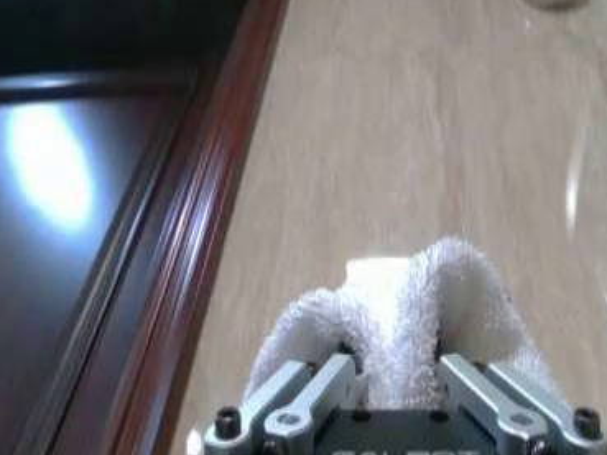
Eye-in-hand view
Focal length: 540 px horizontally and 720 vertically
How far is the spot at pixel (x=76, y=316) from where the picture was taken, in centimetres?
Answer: 67.2
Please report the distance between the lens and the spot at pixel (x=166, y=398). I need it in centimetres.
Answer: 42.2
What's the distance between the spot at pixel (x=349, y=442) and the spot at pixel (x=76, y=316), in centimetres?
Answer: 60.7
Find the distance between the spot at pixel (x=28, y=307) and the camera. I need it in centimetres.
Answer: 69.8
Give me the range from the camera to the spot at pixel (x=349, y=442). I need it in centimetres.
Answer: 13.4
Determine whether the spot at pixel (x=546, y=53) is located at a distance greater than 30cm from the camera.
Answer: Yep
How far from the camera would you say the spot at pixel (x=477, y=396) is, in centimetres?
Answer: 14.0
